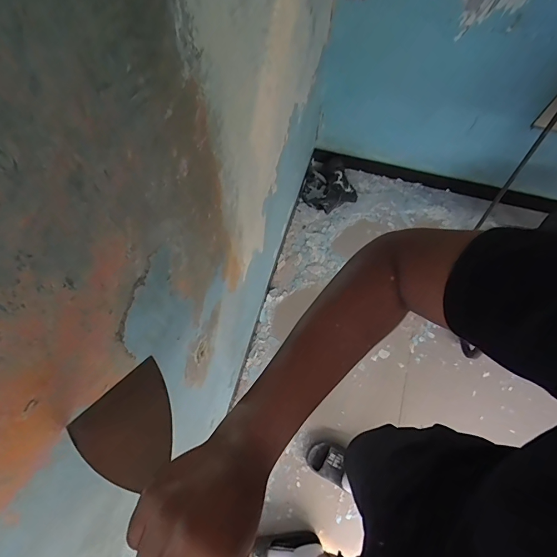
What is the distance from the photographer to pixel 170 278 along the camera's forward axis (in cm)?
51.2

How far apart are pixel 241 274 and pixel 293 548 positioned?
2.934 feet

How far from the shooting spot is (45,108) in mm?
240

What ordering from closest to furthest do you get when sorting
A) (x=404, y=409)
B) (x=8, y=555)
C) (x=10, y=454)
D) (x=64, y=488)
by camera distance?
1. (x=10, y=454)
2. (x=8, y=555)
3. (x=64, y=488)
4. (x=404, y=409)

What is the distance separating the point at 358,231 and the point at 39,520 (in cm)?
148.5

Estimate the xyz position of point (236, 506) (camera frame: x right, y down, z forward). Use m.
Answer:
(-0.031, 0.169, 0.285)

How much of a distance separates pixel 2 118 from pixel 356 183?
1.626 meters

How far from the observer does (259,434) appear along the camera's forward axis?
32.1 cm

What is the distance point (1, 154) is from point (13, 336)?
0.123 m

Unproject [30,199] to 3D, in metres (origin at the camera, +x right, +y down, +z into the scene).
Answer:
(-0.160, -0.051, 0.248)

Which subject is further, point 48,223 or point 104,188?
point 104,188

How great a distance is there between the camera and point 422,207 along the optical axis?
173.3 cm

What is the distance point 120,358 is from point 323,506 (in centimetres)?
114.8

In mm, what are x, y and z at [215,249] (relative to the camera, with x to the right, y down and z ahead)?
(-112, -52, 686)

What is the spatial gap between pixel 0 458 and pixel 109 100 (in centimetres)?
28.0

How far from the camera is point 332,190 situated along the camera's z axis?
1669 mm

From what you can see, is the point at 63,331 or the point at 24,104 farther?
the point at 63,331

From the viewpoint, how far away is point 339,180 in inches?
66.31

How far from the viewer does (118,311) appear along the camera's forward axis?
40.2 cm

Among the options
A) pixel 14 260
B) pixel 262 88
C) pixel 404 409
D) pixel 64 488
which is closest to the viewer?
pixel 14 260

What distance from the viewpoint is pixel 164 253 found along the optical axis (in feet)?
1.555

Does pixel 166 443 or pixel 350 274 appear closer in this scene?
pixel 166 443

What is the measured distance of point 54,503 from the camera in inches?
15.18
